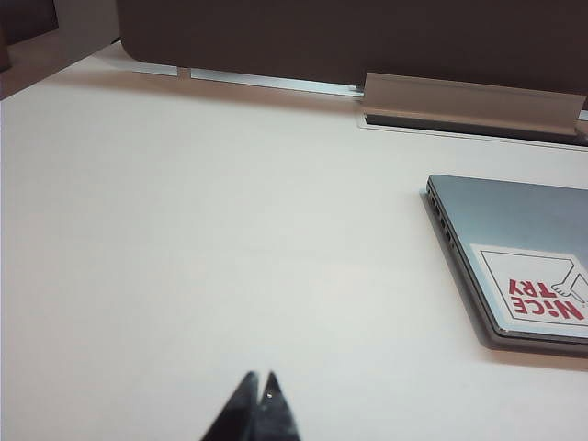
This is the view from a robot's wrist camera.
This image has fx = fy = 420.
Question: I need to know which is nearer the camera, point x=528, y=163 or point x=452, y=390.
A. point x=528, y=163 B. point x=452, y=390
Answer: B.

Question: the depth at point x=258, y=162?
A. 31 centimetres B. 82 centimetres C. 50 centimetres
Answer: C.

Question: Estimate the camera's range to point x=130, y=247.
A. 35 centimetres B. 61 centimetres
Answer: A.

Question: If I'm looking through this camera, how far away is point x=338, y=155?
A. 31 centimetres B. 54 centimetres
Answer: B.

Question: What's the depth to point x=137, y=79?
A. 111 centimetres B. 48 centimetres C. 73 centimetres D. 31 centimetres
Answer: C.

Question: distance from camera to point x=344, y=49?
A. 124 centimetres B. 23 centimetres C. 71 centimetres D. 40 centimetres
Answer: C.

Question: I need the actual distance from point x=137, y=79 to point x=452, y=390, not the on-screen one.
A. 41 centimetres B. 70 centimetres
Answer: B.

